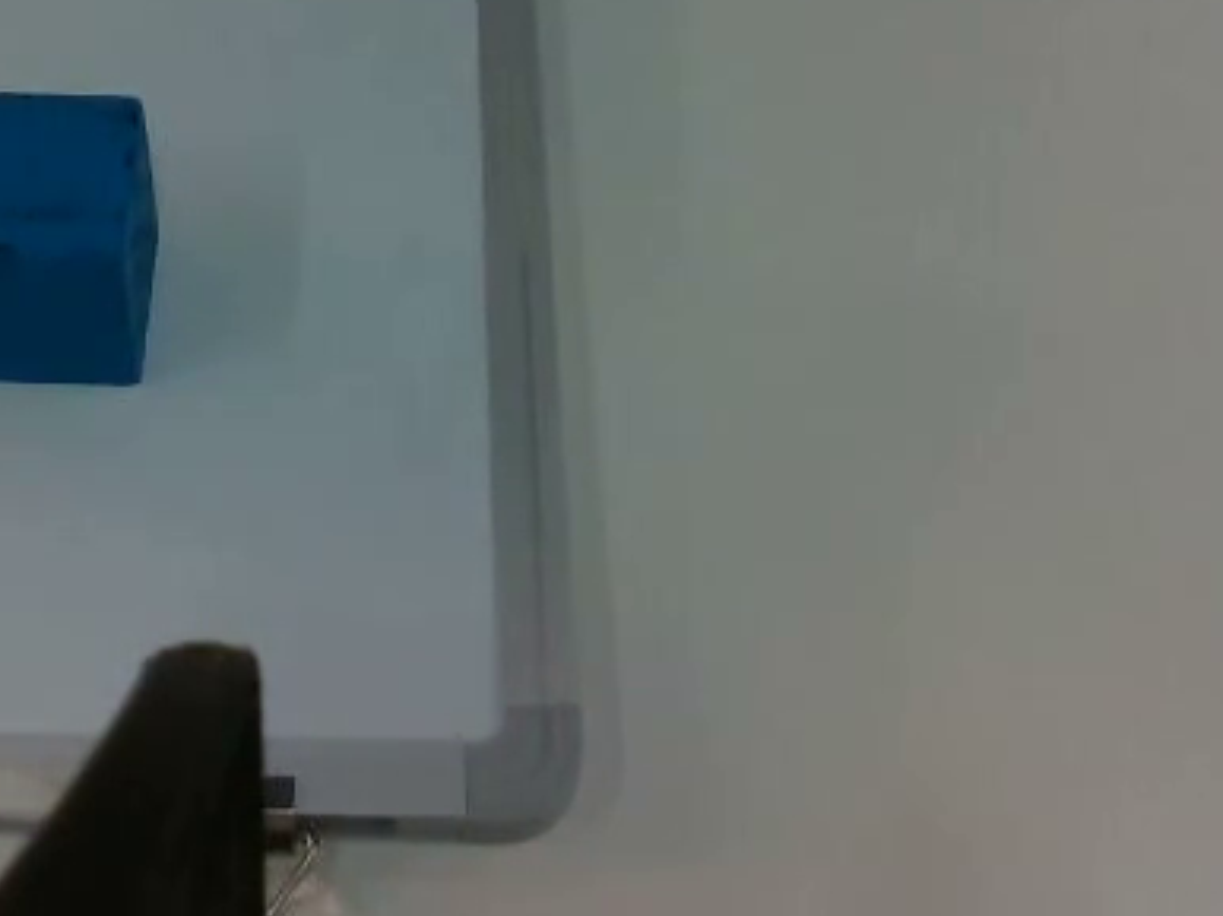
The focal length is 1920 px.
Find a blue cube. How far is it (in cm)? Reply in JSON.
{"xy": [33, 239], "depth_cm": 42.0}
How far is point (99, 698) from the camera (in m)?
0.41
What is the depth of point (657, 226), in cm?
49.5
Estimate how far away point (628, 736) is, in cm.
40.5
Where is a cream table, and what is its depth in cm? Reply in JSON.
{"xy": [920, 239], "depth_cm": 49.0}
